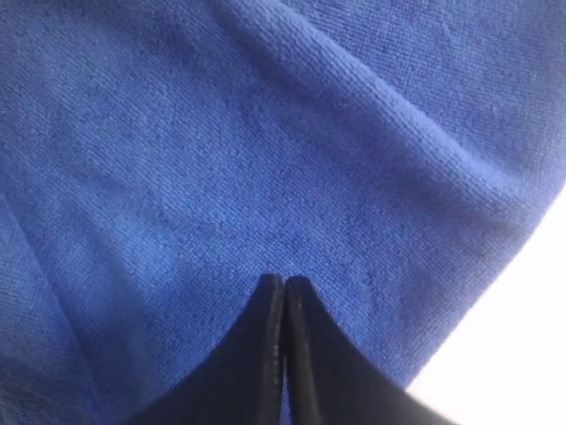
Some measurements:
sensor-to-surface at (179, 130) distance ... 14.8 cm
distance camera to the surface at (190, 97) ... 14.7 cm
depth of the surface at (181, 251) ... 15.2 cm
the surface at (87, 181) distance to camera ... 15.0 cm
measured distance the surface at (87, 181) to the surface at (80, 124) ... 1.9 cm
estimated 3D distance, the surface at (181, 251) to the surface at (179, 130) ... 4.2 cm
